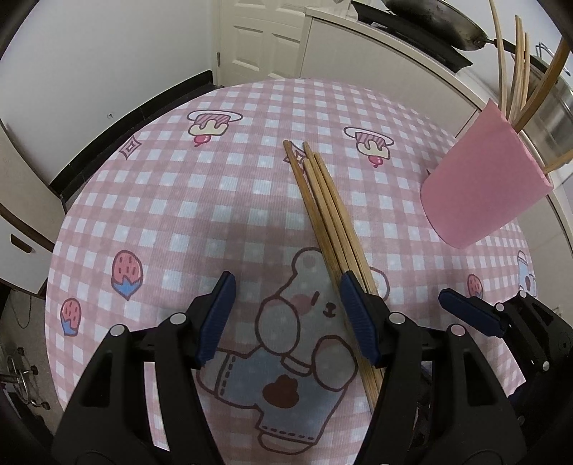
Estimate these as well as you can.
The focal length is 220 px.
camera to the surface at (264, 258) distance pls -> ~12.9 cm
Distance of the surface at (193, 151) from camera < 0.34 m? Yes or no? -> yes
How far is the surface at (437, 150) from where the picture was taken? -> ~21.2 cm
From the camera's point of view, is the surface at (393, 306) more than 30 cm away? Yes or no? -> no
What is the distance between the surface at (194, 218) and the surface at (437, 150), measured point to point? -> ~26.4 cm
